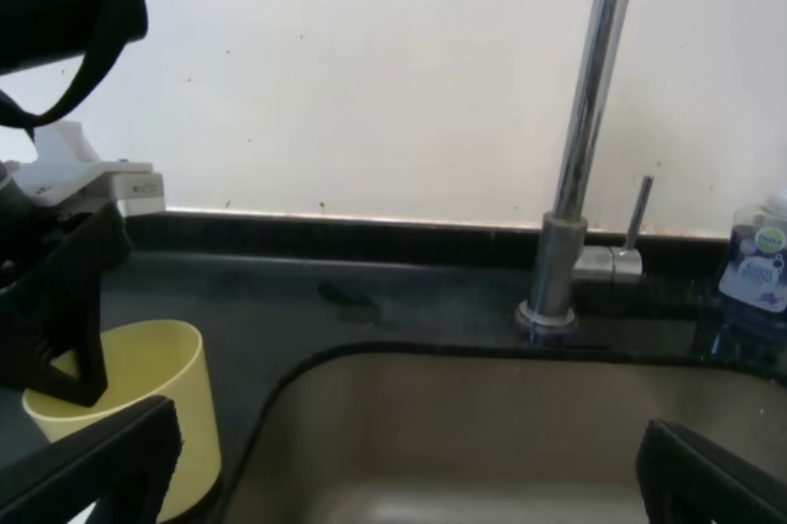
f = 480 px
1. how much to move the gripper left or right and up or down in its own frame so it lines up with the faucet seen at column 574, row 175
It's 13 centimeters to the right and 4 centimeters down in the gripper's frame.
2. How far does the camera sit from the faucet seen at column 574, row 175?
Estimated at 38 centimeters.
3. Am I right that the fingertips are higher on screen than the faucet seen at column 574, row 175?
No.
